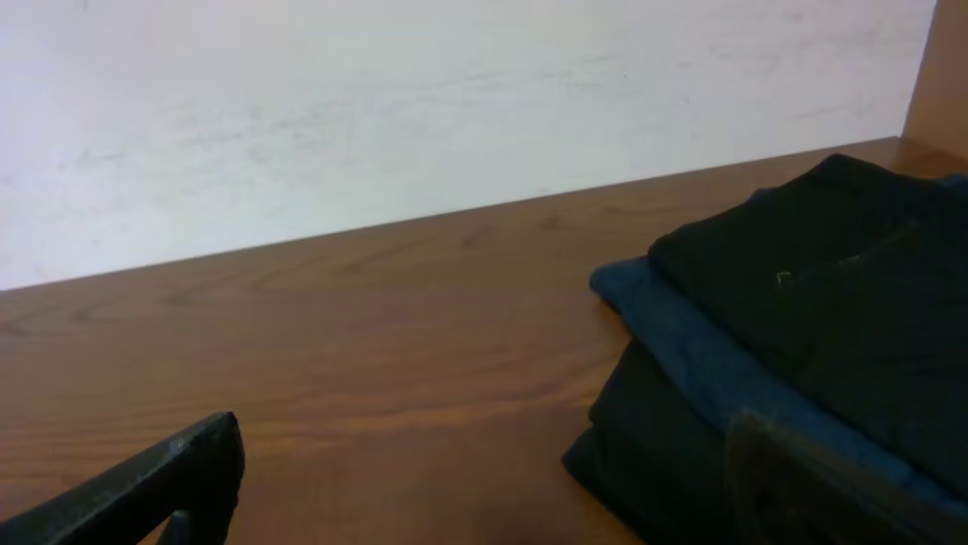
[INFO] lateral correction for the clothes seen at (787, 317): Right
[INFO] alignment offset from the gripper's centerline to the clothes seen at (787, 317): Right: 18.8cm, down: 7.9cm
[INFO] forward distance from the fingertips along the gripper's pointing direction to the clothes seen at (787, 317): 19.0cm
